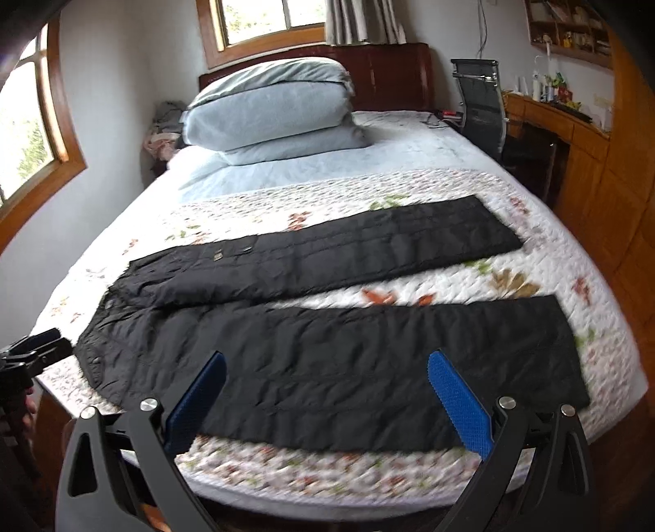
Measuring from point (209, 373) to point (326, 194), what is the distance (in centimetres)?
65.4

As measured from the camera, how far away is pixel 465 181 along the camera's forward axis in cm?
61.6

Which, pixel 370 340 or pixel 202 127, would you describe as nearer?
pixel 370 340

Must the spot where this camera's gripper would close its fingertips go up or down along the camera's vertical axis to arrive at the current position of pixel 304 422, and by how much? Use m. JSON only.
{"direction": "down", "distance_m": 0.139}

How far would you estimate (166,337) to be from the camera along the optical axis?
1.193 ft

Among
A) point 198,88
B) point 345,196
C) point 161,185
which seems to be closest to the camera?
point 345,196

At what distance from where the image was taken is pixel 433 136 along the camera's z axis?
0.978 m

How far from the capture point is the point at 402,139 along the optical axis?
0.956 metres

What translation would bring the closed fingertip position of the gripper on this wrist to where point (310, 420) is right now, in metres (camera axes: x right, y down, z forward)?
(-0.020, 0.135, 0.137)

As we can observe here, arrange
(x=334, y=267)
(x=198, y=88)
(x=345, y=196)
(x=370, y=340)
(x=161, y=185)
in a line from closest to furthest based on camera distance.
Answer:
(x=370, y=340), (x=334, y=267), (x=345, y=196), (x=161, y=185), (x=198, y=88)

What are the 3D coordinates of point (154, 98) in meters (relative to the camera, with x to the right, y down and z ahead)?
(-1.588, -1.663, 1.463)

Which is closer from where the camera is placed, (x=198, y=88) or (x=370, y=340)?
(x=370, y=340)

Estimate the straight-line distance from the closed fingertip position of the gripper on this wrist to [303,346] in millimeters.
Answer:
215

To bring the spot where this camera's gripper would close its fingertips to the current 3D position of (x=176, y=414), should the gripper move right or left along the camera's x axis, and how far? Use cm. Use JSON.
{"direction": "left", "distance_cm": 5.4}

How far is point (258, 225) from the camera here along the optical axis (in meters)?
0.629

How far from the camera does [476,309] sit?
314 mm

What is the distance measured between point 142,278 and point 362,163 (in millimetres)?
768

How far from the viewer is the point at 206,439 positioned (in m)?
0.264

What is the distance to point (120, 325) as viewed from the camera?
1.263 feet

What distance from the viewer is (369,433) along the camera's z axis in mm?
243

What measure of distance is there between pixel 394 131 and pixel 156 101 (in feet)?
7.129

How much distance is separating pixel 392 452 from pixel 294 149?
1064 mm

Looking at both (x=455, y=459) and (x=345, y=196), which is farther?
(x=345, y=196)

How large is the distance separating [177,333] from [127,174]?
1891 mm

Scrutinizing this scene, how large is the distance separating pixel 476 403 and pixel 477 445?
0.054 feet

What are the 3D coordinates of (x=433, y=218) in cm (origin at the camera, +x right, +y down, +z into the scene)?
(22.8, -12.4, 48.4)

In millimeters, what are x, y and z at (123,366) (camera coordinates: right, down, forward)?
(-367, 161, 322)
